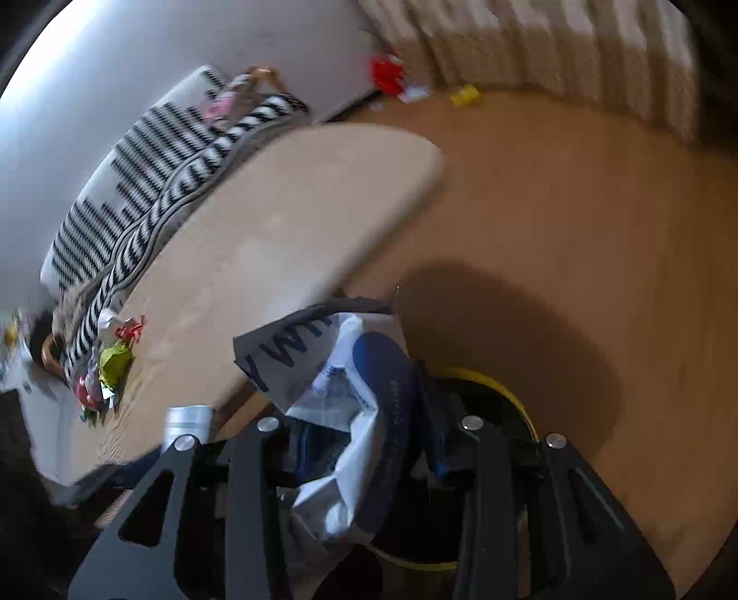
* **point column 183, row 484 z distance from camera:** 5 cm.
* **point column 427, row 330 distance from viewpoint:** 66 cm.
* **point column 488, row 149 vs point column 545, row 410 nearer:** Point column 545, row 410.
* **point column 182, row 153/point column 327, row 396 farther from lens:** Point column 182, row 153.
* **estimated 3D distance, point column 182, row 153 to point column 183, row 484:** 157 cm.
